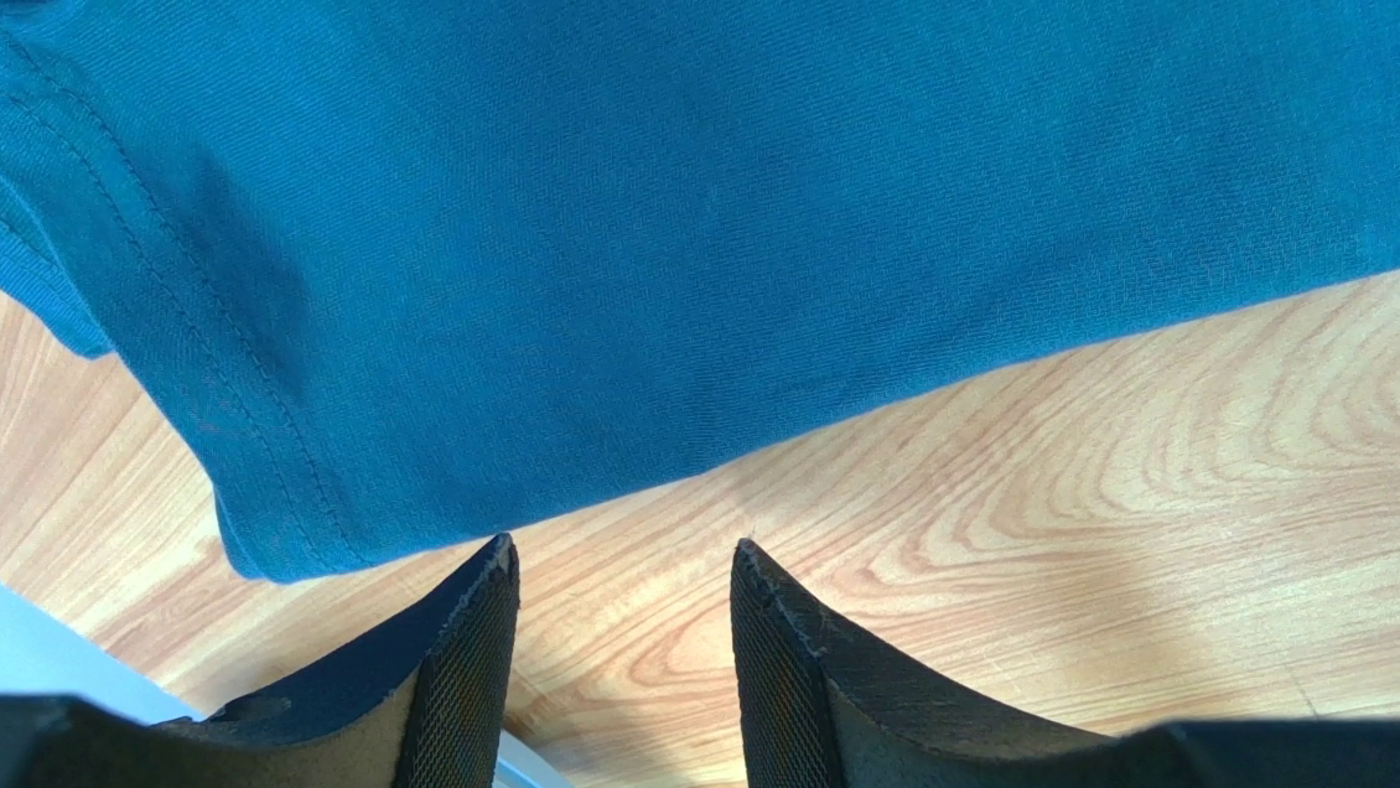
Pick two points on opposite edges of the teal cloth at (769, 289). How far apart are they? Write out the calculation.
Real size ≈ 21.6 cm
Endpoints: (6, 289), (1301, 289)
Size in the image = 1301 - 6 = 1295 px
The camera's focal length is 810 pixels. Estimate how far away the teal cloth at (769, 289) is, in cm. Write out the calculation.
Distance from the camera = focal length × real size / size in the image = 810 × 21.6 / 1295 = 13.5 cm
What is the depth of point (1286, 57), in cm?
9.2
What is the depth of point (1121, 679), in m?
0.164
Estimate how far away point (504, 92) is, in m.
0.116
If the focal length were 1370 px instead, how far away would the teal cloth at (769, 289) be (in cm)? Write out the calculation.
Distance from the camera = focal length × real size / size in the image = 1370 × 21.6 / 1295 = 22.9 cm
